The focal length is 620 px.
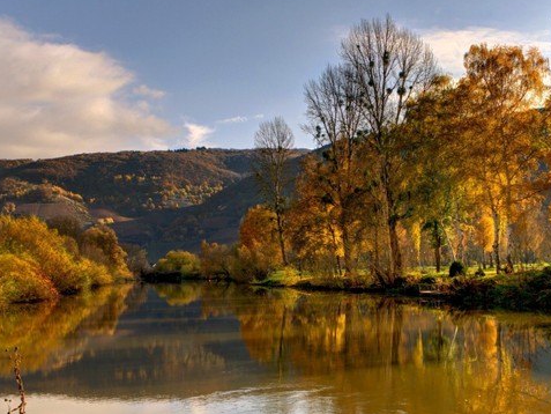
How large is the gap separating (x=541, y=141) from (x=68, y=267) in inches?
1299

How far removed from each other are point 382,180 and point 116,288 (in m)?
40.0

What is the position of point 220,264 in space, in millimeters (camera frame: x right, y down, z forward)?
(-5595, 5809, 62763)

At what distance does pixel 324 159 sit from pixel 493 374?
31202 mm

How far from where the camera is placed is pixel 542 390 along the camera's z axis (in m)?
9.52

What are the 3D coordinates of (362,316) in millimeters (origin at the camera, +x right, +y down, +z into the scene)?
(3089, 3889, 21907)

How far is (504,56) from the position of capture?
27.9 metres

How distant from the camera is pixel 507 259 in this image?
91.1ft

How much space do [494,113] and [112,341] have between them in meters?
19.2

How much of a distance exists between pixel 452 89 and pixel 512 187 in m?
5.83

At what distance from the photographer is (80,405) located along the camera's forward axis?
960cm

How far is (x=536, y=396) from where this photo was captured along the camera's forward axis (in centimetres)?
915

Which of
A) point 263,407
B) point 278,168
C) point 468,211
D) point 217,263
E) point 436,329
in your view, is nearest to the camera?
point 263,407

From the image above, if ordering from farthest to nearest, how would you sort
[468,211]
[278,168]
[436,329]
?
[278,168] → [468,211] → [436,329]

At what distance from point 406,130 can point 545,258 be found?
39.7 m

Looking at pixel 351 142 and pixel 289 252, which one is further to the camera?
pixel 289 252

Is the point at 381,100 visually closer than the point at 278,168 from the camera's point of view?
Yes

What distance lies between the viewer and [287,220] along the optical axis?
45.6m

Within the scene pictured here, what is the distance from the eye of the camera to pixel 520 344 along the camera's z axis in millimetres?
14438

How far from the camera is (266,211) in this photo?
53.1m

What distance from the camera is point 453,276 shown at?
2884 centimetres

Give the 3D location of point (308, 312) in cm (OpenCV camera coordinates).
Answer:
(132, 416, 2426)
